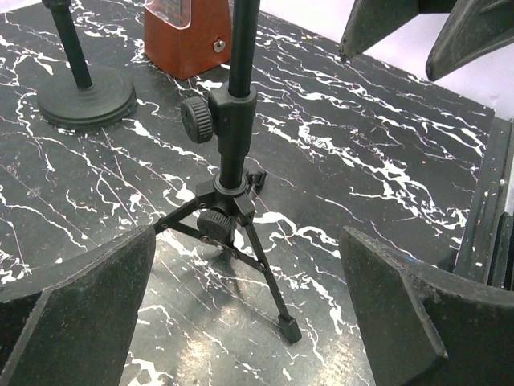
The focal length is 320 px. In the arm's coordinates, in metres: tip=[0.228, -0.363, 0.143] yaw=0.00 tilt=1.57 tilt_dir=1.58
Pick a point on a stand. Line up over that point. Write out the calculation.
Stand: pixel (229, 112)
Where the gripper would land: (227, 321)
Offset right in the image: about -0.014 m
Offset up in the image: about 0.044 m
Image right, in the arm's axes = (cos(yaw), sin(yaw)) = (cos(0.00), sin(0.00)) = (1.000, 0.000)
Image up, in the arm's axes = (-sin(yaw), cos(yaw)) = (0.000, 1.000)
Move = offset right * image right + offset up * image up = -0.014 * (1.000, 0.000) + 0.044 * (0.000, 1.000) = (-0.014, 0.044) m
Target = tip + move = (0.228, -0.363) + (-0.014, 0.044) = (0.214, -0.319) m
Length of the move = sqrt((-0.014)^2 + 0.044^2) = 0.046 m
Lined up before the move (within 0.02 m)? 0.046 >= 0.02, so no
